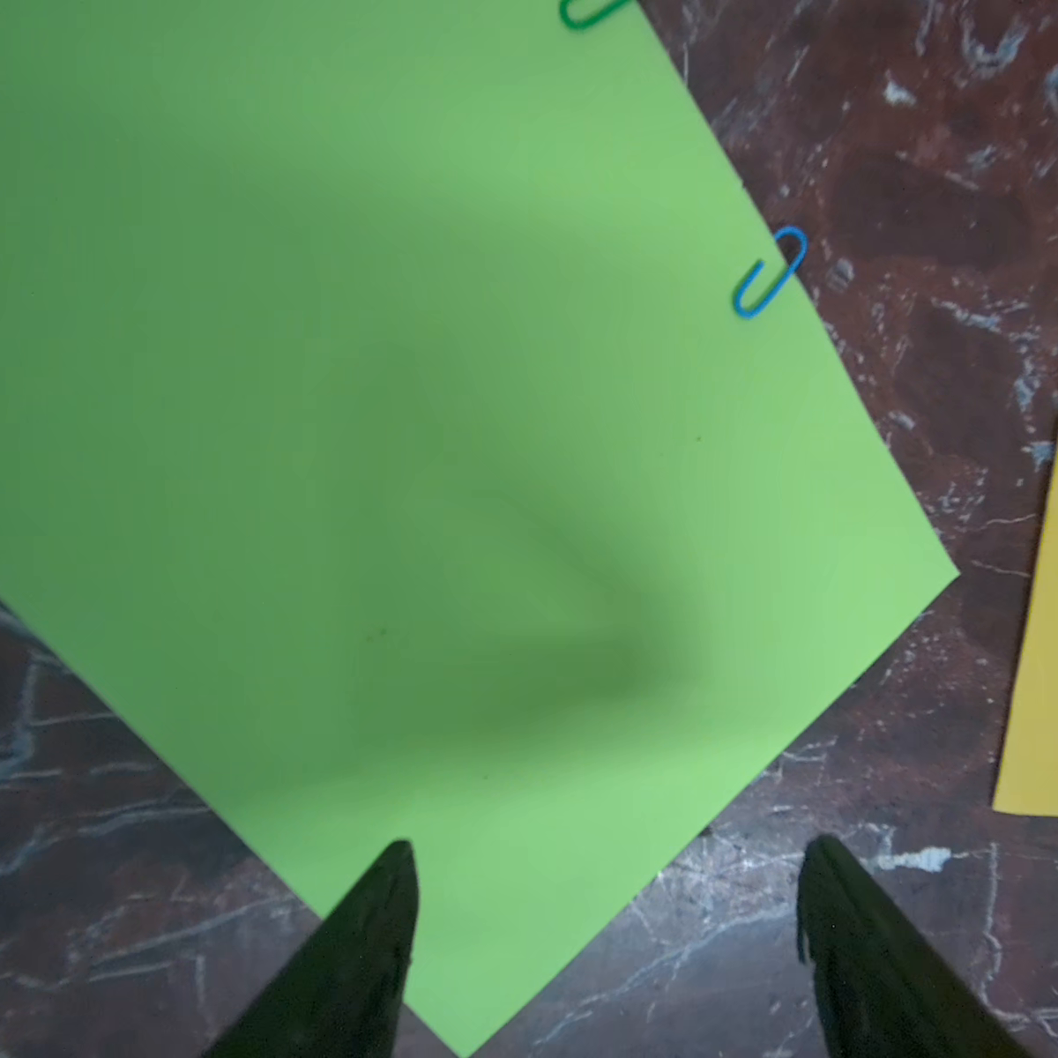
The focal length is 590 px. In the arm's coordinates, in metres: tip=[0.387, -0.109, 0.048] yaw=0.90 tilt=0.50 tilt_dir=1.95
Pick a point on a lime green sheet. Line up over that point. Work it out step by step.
Lime green sheet: at (333, 413)
Where the gripper would land: (574, 778)
Gap right in the image ≈ -0.045 m
Gap up in the image ≈ 0.069 m
Image right, in the arm's axes = (cos(yaw), sin(yaw)) = (cos(0.90), sin(0.90)) = (0.622, 0.783)
Image up, in the arm's axes = (-sin(yaw), cos(yaw)) = (-0.783, 0.622)
Move = gap right × image right + gap up × image up = -0.045 × (0.622, 0.783) + 0.069 × (-0.783, 0.622) = (-0.082, 0.008) m
Goal = tip + move = (0.387, -0.109) + (-0.082, 0.008) = (0.305, -0.101) m
Distance to move = √((-0.082)² + 0.008²) = 0.082 m
Lined up already (within 0.02 m)? 0.082 ≥ 0.02, so no
